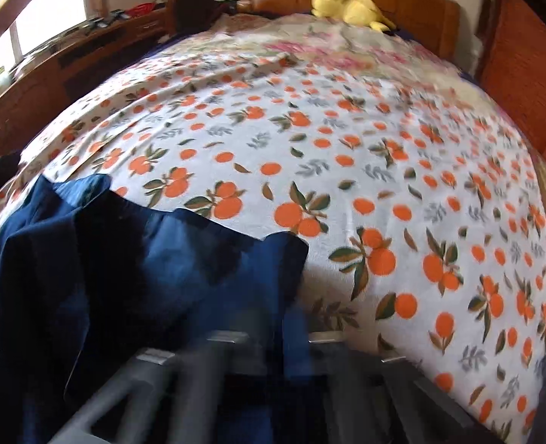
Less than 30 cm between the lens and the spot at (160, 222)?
yep
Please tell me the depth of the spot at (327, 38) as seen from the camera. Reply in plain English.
About 57.3 cm from the camera.
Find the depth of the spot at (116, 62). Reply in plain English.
The spot at (116, 62) sits about 88.2 cm away.
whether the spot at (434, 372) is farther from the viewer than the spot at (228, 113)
nope
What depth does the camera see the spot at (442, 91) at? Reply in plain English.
The depth is 34.7 cm.
